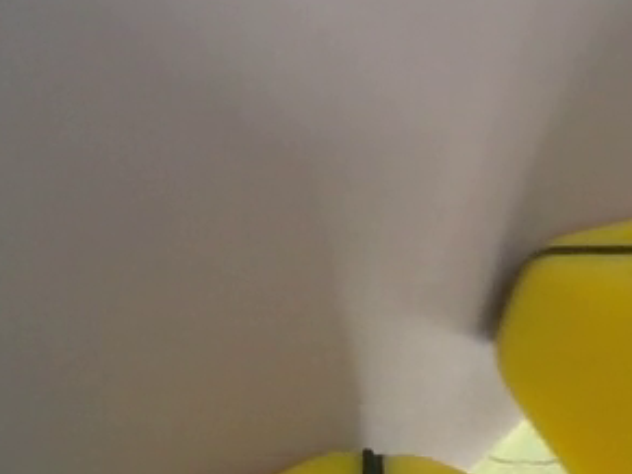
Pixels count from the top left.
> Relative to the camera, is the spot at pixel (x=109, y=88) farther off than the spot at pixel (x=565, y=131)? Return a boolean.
false
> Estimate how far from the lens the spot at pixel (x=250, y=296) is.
~3.2 inches
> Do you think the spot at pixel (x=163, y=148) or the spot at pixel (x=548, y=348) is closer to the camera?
the spot at pixel (x=163, y=148)
